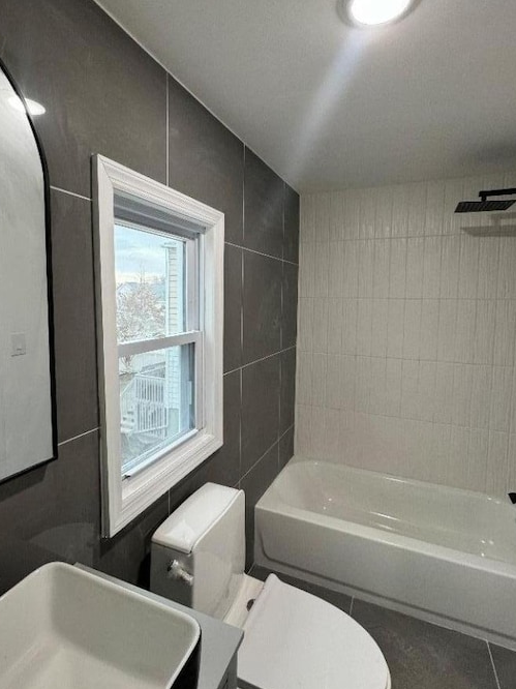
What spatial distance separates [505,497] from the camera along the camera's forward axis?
95.3 inches

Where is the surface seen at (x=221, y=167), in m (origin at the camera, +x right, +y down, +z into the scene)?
(-0.16, -0.81, 1.60)

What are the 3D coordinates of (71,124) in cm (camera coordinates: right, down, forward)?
(-47, -56, 90)

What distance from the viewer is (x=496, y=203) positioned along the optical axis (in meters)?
1.96

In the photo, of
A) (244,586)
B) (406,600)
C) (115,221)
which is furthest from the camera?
(406,600)

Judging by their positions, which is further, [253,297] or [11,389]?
[253,297]

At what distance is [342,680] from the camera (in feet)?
3.96

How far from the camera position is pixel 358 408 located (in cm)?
275

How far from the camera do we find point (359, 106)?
145 cm

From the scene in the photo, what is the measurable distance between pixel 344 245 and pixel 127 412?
6.46ft

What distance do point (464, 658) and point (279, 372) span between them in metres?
1.66

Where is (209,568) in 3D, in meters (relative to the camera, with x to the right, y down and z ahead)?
(-0.17, 0.78, 1.32)

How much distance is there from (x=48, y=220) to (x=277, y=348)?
1757mm

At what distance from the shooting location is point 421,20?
0.98 meters

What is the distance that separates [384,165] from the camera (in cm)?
211

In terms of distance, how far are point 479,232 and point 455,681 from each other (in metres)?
2.33

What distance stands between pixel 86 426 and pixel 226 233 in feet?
3.46

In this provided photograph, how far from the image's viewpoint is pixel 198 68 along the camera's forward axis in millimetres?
1209

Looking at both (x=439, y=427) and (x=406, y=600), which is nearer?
(x=406, y=600)

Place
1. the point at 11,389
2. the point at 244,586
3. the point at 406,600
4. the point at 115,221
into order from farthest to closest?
the point at 406,600
the point at 244,586
the point at 115,221
the point at 11,389

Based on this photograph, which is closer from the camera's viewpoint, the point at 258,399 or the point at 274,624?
the point at 274,624

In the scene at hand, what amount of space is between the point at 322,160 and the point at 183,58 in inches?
43.2

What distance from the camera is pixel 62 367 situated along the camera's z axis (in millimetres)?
939
